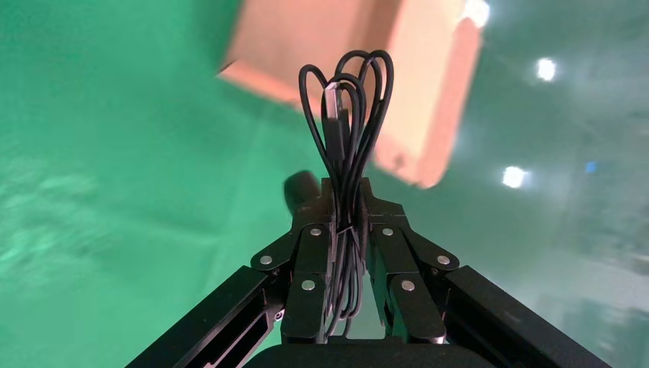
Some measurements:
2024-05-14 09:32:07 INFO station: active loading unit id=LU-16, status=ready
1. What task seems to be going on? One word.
Packing
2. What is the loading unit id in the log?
LU-16
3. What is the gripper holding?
A bundled black cable
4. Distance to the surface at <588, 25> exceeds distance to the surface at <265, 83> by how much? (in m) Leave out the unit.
0.348
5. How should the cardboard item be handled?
Gently, without crushing it
